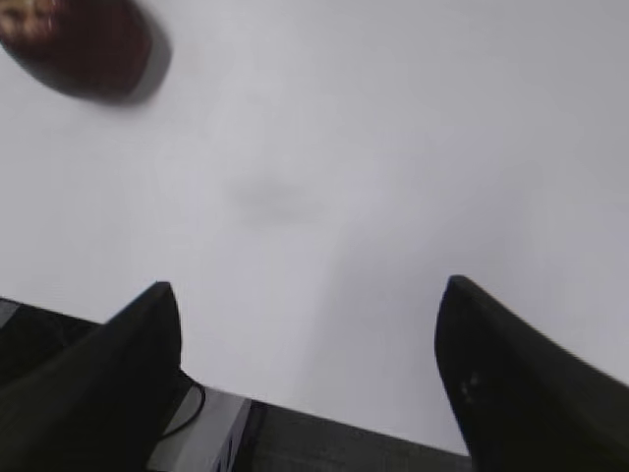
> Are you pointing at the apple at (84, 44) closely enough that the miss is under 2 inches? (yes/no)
No.
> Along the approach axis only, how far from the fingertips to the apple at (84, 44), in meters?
0.169 meters.
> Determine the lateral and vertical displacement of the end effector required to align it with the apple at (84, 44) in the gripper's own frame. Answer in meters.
Left 0.114 meters, up 0.051 meters.
